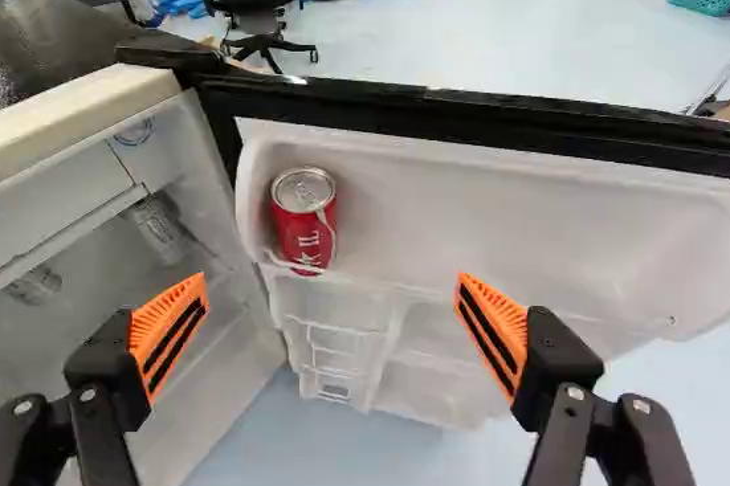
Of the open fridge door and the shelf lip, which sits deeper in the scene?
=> the shelf lip
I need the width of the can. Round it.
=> 5 cm
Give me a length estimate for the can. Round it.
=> 10 cm
